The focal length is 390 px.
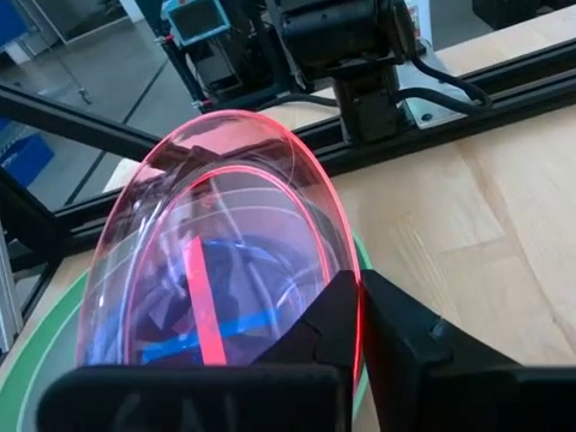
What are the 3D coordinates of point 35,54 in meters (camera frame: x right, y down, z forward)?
(-2.984, -1.914, 4.835)

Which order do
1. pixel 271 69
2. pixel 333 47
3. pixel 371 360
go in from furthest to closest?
pixel 271 69, pixel 333 47, pixel 371 360

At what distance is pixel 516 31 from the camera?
0.408m

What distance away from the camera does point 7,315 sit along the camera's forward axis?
1.205ft

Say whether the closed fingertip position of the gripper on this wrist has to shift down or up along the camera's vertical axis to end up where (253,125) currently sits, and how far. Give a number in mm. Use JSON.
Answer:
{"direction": "up", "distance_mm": 54}

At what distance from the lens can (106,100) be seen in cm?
372.8

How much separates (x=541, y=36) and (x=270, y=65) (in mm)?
2353

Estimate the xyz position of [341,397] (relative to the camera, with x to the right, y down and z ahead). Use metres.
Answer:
(0.005, 0.017, 0.036)

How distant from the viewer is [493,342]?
0.199 metres

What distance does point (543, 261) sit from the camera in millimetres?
220

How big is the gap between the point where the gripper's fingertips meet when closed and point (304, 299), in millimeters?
24

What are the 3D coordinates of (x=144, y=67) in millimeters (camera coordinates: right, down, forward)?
(-1431, -1488, 4027)

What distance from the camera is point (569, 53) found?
32.0 cm

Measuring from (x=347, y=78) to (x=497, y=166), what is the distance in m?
0.134

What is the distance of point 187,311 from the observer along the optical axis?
0.454 ft

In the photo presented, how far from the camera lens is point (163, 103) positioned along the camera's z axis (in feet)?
10.751

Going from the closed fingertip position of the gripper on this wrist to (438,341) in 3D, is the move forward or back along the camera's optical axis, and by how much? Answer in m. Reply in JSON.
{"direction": "back", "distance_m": 0.044}

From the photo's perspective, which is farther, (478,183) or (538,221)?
(478,183)

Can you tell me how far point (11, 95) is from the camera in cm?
32.1

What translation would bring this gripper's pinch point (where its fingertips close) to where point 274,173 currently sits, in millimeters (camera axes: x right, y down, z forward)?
(-23, -35, 36)

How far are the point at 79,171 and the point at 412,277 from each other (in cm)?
308.1

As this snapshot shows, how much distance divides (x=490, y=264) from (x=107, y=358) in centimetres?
21.1

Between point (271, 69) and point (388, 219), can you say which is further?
point (271, 69)

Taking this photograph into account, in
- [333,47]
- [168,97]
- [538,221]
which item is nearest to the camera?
[538,221]

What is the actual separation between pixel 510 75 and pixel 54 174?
3.308 m

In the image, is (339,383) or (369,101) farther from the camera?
(369,101)

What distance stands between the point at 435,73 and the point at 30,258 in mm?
438
